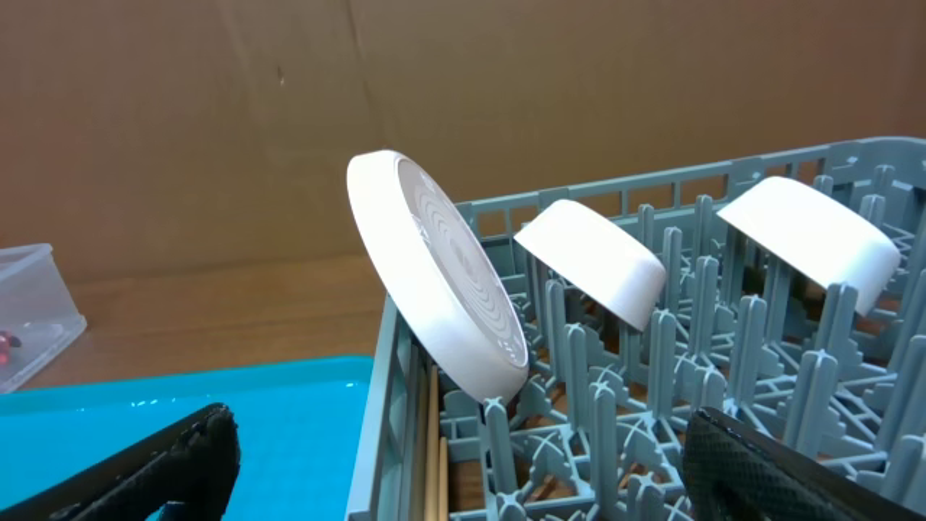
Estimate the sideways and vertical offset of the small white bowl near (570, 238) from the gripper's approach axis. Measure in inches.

2.9 in to the right, 1.9 in down.

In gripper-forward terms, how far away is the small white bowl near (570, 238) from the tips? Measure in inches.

Roughly 8.7 in.

